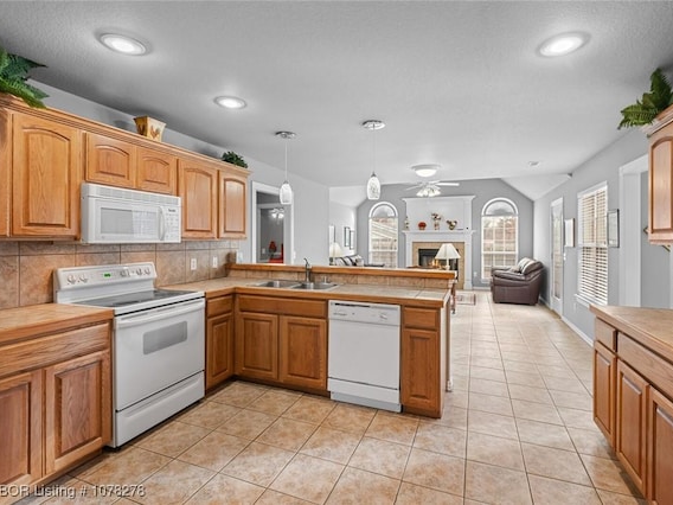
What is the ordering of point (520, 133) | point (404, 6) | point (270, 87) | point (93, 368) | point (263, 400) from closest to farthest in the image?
point (404, 6) < point (93, 368) < point (270, 87) < point (263, 400) < point (520, 133)

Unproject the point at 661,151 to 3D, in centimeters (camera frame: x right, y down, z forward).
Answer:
(197, -61, 216)

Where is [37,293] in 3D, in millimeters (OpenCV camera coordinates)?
(-1955, 267, 2378)

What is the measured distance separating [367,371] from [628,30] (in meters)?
2.58

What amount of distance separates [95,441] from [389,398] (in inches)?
75.7

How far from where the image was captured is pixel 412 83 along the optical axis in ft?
7.96

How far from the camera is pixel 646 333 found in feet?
5.52

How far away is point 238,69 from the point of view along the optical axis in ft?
7.38

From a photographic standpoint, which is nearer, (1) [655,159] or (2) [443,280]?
(1) [655,159]

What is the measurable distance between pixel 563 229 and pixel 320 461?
5.65m

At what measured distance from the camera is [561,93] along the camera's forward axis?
256cm

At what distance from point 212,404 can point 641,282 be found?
421 cm

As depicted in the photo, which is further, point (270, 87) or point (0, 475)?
point (270, 87)

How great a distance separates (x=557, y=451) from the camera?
7.39 feet

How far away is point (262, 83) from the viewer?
2.45m

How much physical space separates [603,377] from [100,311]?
3075 millimetres

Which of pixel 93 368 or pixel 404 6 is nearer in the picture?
pixel 404 6

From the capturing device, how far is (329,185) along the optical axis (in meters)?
6.79

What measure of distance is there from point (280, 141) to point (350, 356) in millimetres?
2358

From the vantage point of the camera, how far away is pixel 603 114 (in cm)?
299

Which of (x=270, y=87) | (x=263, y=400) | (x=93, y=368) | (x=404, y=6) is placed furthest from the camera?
(x=263, y=400)

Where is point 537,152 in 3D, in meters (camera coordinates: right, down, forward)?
(2.36, -1.18, 4.21)

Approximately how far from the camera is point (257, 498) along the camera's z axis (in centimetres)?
185
